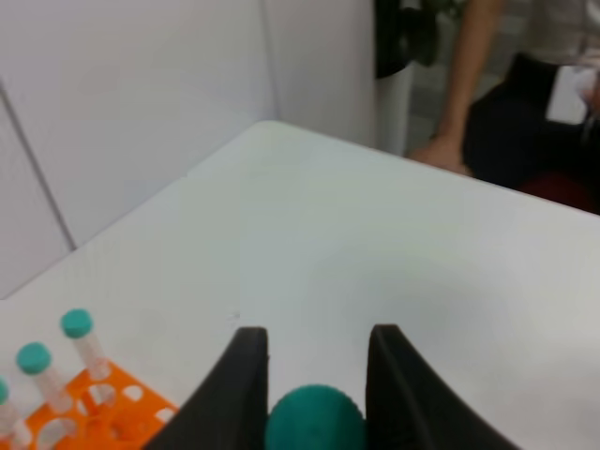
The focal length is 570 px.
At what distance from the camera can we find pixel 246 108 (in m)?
0.81

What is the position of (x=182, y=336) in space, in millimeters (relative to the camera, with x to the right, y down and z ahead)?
(-114, 100, 531)

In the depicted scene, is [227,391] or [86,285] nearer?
[227,391]

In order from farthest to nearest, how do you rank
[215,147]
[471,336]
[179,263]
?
1. [215,147]
2. [179,263]
3. [471,336]

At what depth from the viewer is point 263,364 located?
0.360 ft

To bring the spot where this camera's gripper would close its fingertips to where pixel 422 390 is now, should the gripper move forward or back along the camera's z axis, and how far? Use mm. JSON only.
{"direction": "back", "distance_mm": 31}

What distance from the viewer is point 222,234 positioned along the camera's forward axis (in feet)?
2.11

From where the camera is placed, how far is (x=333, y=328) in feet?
1.74

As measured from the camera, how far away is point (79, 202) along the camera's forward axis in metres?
0.60

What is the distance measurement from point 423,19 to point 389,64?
134 millimetres

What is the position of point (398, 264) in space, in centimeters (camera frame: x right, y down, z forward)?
(9.9, 3.8, 59.5)

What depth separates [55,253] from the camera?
60.4 cm

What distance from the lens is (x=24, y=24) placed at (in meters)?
0.49

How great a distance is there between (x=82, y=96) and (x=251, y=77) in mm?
285

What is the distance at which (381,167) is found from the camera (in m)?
0.74

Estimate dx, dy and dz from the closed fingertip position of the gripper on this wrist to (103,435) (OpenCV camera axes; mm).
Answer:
(-145, 116, 282)

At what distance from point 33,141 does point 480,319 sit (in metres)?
0.45

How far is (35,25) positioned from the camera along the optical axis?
49.9 cm

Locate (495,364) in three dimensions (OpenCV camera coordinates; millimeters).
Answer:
(164, 117, 494)

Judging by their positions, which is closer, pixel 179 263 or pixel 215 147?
pixel 179 263

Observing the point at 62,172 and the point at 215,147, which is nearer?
the point at 62,172

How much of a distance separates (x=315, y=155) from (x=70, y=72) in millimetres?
329

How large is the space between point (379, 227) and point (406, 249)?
1.85 inches

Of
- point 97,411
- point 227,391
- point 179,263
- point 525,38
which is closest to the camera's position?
point 227,391

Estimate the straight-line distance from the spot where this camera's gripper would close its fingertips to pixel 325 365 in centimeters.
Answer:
38.7

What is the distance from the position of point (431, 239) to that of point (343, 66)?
0.51 m

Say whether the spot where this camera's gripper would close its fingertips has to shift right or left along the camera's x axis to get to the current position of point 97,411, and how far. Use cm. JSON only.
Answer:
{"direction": "left", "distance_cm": 15.5}
